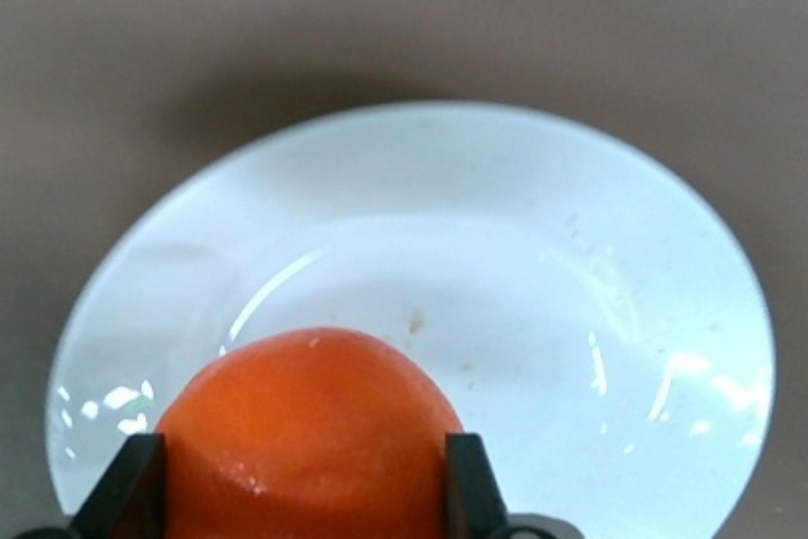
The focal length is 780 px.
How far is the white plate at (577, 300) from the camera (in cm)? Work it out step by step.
Physical span ≈ 22.0 cm
Edge pixels: (86, 287), (772, 362)
Span in the image = √((772 − 86)² + (362 − 287)²) = 690 px
Distance from the camera = focal length × physical span / span in the image = 780 × 22.0 / 690 = 24.9 cm
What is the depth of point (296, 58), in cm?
22.8
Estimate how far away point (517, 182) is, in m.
0.236
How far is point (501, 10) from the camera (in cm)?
22.7
